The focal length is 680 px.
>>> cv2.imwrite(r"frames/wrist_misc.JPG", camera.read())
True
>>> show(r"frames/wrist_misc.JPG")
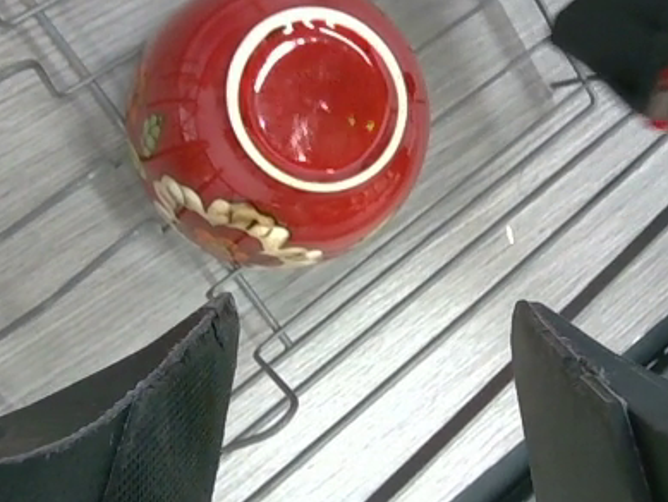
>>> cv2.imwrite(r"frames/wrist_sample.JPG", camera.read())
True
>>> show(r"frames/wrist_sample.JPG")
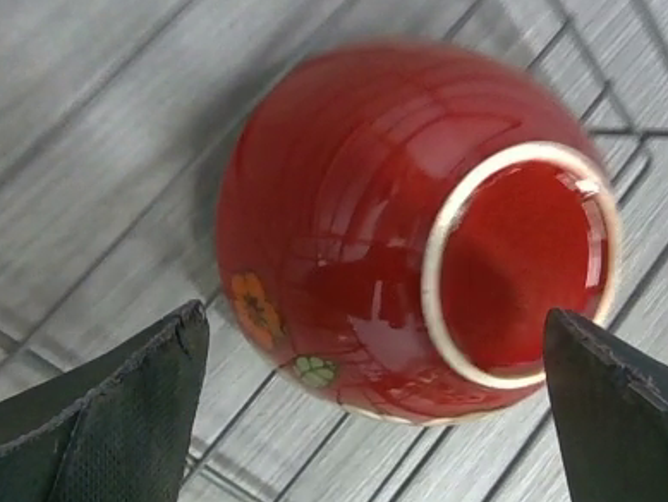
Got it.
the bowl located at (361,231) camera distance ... 14.8 cm
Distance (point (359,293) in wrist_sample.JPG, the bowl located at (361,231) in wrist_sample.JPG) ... 1.4 cm
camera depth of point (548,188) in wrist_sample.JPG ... 15.3 cm
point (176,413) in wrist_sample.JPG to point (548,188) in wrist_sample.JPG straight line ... 9.4 cm
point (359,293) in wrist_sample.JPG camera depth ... 15.0 cm
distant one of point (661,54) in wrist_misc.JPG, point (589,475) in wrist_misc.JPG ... Point (661,54) in wrist_misc.JPG
